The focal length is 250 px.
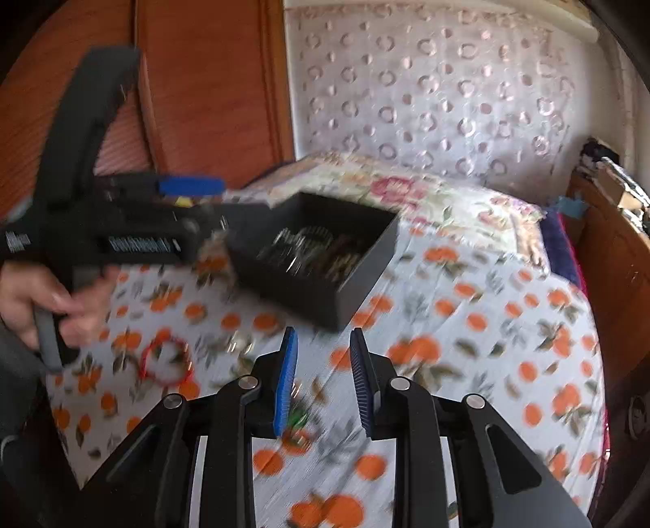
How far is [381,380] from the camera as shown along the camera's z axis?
8.3 cm

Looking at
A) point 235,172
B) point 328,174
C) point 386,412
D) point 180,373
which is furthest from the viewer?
point 328,174

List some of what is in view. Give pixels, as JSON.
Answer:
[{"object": "red bracelet", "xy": [165, 362]}]

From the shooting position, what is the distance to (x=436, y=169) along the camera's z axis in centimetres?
177.9

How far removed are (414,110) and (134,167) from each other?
1878 millimetres

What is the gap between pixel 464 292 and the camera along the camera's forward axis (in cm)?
22.9

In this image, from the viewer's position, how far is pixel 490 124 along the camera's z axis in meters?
1.306

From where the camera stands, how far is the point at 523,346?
6.74 inches

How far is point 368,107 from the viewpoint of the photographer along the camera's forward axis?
1700 millimetres

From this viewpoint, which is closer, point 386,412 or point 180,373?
point 386,412

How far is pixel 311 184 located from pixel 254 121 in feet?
1.567

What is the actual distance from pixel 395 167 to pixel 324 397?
4.520 feet

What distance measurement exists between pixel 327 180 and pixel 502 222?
2.684 ft

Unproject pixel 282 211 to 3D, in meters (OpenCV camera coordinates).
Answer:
(-0.048, -0.072, 0.279)

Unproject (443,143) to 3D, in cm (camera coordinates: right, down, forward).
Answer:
(94.1, -103.0, 161.0)

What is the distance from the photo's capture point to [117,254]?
0.080 m

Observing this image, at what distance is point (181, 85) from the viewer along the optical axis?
2.101ft

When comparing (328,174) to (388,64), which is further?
(388,64)
